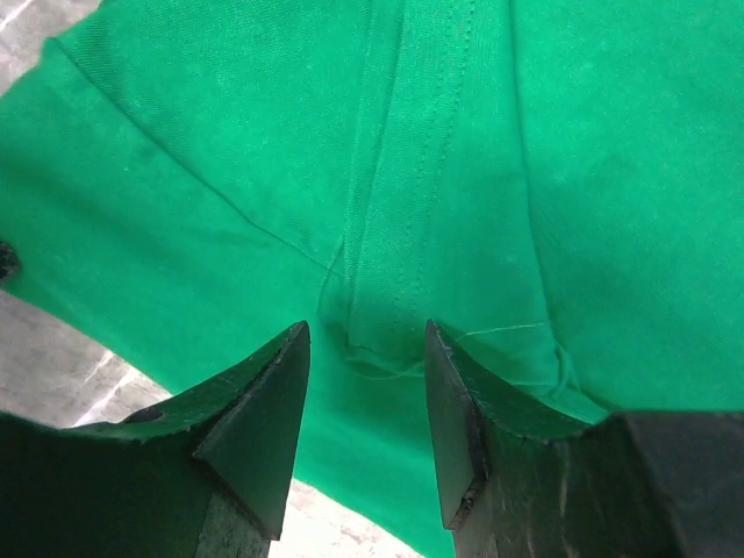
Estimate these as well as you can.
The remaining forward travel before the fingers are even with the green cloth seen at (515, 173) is 4.1 cm.
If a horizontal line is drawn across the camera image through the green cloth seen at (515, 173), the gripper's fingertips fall below it.
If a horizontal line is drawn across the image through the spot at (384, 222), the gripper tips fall below it.
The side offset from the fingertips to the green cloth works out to 4.9 cm to the right.
